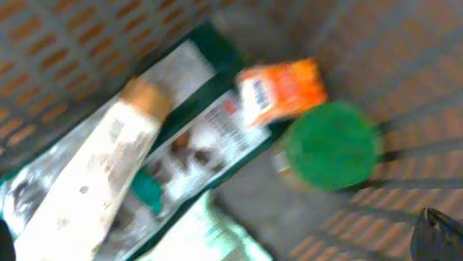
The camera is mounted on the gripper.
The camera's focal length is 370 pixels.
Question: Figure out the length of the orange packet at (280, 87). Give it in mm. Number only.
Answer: 76

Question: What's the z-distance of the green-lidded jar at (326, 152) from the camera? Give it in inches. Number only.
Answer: 11.3

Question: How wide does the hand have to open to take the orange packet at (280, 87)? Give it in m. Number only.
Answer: 0.050

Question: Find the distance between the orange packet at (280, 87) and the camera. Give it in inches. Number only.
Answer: 13.5

